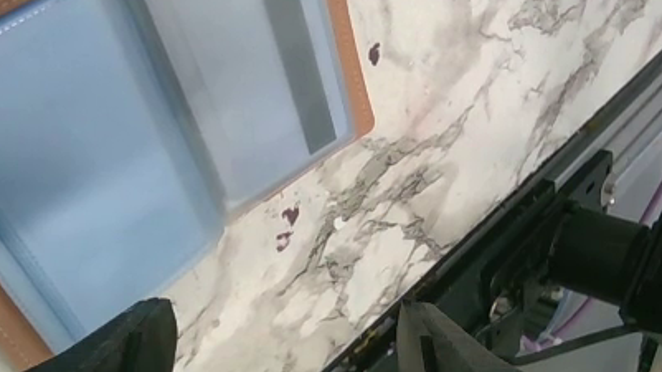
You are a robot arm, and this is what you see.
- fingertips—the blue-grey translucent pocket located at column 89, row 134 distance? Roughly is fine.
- About 8 cm from the blue-grey translucent pocket located at column 89, row 134.
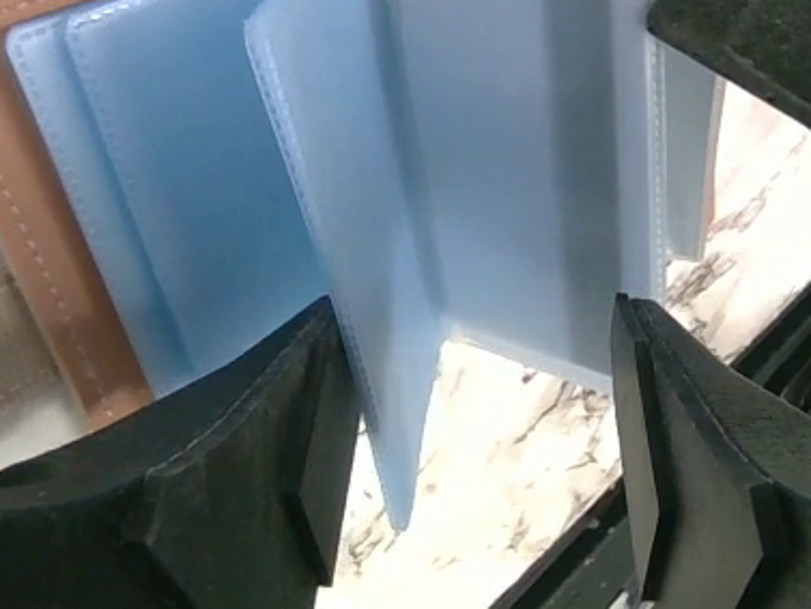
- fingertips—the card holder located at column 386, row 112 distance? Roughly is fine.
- About 4 cm from the card holder located at column 386, row 112.
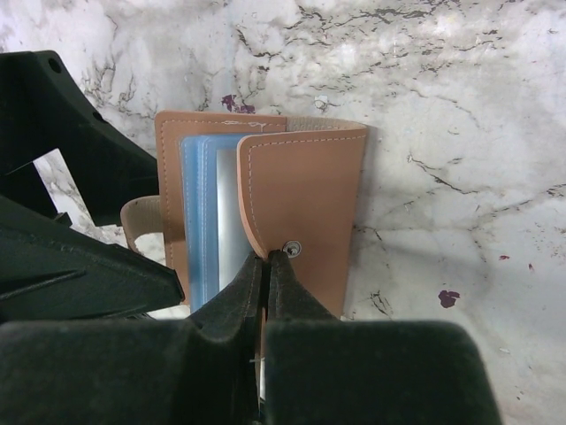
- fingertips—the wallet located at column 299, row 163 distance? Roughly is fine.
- About 4 cm from the wallet located at column 299, row 163.
